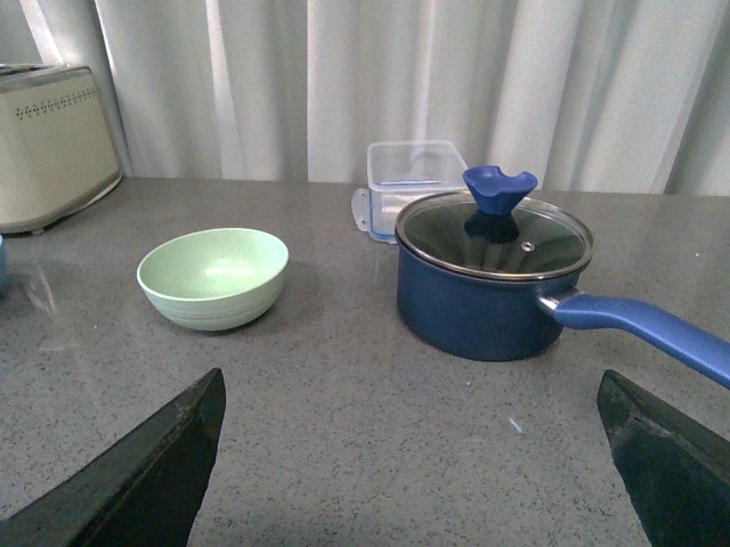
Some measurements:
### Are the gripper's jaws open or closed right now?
The gripper is open, with its two jaws spread wide apart.

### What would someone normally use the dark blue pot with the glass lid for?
It is normally used for cooking food on a stove.

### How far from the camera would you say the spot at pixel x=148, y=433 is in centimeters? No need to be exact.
8 centimeters

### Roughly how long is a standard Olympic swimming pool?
50 metres

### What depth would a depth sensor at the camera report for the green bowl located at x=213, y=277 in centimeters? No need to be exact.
47 centimeters

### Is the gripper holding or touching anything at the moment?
No, the gripper isn't holding or touching anything.

